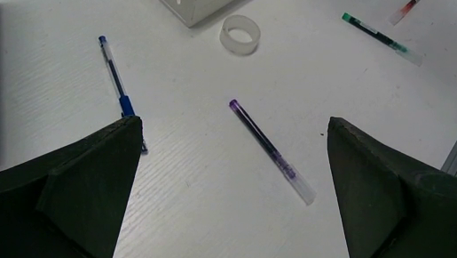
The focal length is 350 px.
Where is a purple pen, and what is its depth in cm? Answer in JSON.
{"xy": [290, 173], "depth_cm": 38.4}
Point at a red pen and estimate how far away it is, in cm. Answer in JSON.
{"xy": [403, 12], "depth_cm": 59.8}
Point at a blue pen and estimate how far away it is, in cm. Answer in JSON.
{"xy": [122, 97], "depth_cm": 37.3}
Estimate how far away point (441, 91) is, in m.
0.53
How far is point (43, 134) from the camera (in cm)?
33.9
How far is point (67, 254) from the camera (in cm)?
9.0
